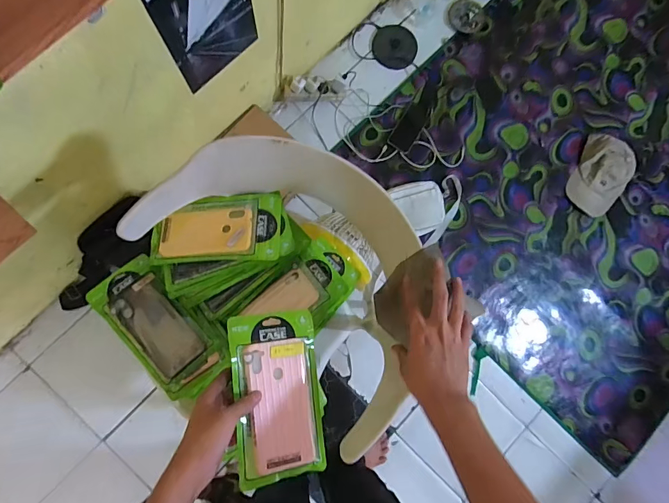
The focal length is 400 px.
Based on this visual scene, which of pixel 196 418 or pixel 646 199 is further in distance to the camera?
pixel 646 199

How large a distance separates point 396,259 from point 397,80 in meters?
0.917

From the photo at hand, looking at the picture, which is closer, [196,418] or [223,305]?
[196,418]

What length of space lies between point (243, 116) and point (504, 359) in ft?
3.548

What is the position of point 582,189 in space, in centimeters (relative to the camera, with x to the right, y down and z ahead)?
(80.6, -20.1, 131.5)

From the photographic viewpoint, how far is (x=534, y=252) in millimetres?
1308

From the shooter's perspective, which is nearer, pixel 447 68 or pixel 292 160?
pixel 292 160

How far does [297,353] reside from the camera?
21.16 inches

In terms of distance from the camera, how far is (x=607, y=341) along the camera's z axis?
129.1cm

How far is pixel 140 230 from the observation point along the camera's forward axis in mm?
594

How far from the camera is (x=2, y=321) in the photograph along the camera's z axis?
1021 millimetres

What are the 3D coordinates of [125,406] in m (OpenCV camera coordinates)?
(-0.594, 0.441, 1.152)

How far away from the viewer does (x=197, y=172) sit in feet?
1.901

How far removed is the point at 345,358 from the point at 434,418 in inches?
30.73

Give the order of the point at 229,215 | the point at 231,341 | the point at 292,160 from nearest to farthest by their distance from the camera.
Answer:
1. the point at 231,341
2. the point at 292,160
3. the point at 229,215

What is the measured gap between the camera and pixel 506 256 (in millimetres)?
1300

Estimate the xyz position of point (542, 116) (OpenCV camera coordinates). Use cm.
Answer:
(69.1, -44.8, 134.2)

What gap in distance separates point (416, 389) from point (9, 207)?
2.348ft

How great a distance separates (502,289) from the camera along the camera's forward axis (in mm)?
1295

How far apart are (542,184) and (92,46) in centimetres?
126.5

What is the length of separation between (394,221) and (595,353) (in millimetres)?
1102

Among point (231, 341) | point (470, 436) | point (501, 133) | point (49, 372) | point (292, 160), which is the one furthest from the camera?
point (501, 133)

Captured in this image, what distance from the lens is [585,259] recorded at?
1316 mm
